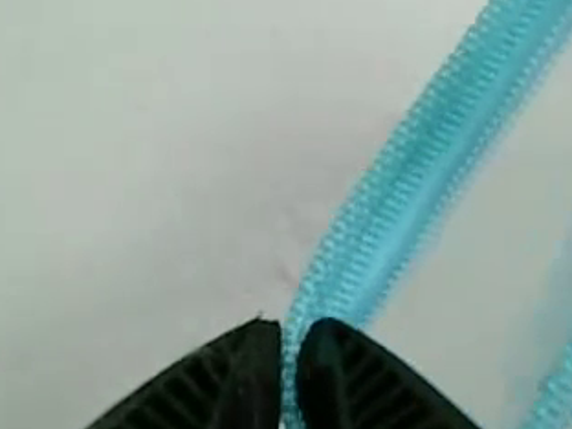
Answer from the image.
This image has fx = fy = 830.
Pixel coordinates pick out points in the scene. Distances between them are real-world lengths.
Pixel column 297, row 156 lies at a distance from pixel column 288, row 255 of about four centimetres.
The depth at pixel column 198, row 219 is thirty-four centimetres.
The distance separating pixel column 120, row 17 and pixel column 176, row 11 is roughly three centimetres.
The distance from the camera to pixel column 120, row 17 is thirty-six centimetres.
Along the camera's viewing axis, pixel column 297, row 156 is thirty-two centimetres out.
